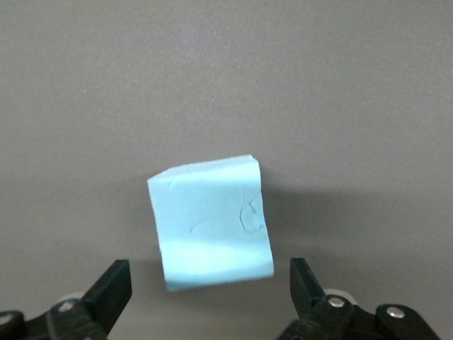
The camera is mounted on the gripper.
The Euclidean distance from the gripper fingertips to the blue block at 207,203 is 53 mm.
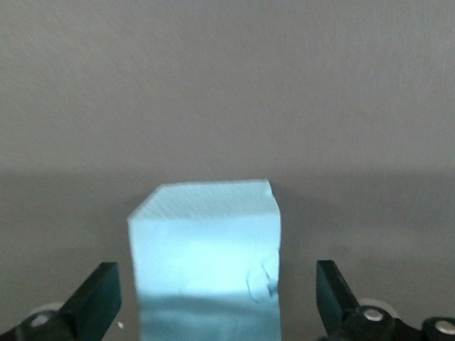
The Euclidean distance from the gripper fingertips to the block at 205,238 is 42 mm.
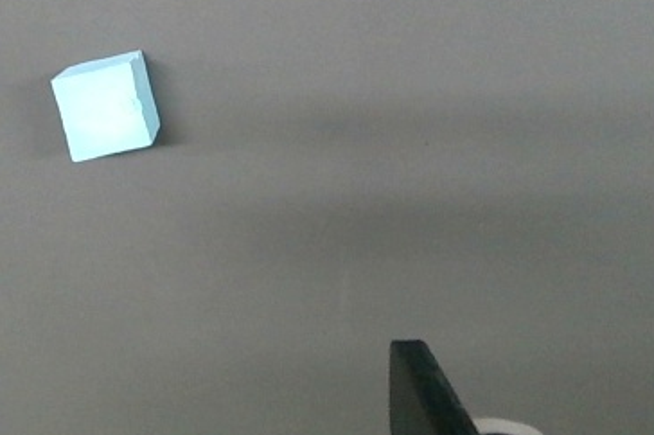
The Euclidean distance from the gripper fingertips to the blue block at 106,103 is 348 mm.
